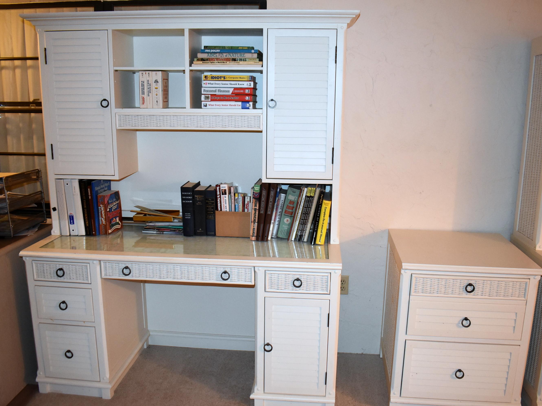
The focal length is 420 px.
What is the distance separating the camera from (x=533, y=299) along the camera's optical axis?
1823mm

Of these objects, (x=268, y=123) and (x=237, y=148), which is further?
(x=237, y=148)

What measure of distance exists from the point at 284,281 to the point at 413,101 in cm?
117

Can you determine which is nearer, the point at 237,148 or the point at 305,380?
the point at 305,380

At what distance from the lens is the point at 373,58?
217 cm

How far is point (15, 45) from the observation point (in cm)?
237

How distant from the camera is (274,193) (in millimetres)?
2133

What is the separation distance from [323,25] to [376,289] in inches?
58.2

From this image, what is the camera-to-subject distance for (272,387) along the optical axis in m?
2.03

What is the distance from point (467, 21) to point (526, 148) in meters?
0.71

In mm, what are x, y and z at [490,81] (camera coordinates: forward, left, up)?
(2131, -1136, 627)

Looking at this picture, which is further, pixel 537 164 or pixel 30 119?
pixel 30 119

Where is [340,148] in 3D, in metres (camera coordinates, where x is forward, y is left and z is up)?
(1.99, -0.33, 0.26)

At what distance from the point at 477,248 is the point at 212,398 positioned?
1.54 m

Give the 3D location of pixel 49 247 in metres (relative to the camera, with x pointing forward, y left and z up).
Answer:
(2.05, 1.07, -0.21)

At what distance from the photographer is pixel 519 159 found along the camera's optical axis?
2.20 metres

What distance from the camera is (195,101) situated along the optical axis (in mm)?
2177

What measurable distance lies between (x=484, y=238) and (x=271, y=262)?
3.85 ft

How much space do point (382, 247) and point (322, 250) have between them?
521 mm

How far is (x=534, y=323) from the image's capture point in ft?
6.53

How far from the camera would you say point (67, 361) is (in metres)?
2.13
